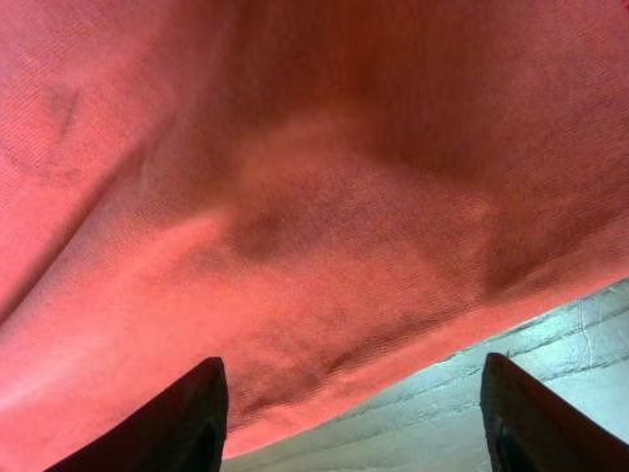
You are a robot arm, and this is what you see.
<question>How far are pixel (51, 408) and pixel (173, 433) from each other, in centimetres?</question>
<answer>15.3 centimetres.</answer>
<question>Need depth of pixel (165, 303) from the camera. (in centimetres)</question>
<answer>14.8 centimetres.</answer>
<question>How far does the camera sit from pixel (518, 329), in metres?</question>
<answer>0.128 metres.</answer>
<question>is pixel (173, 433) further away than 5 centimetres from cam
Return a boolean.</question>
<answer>True</answer>
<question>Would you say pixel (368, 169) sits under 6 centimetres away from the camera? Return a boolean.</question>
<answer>False</answer>
